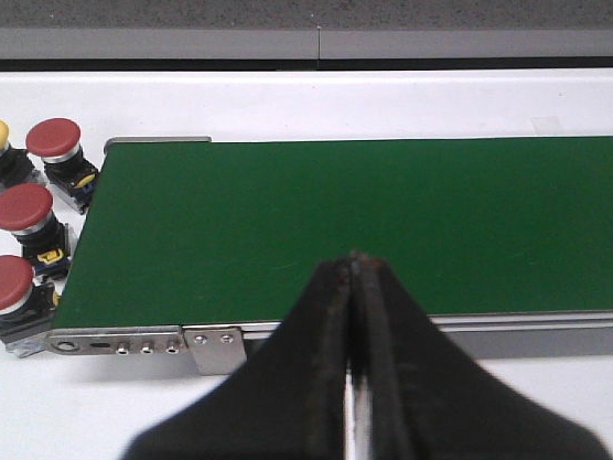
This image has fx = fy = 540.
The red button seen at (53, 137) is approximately 37mm in width.
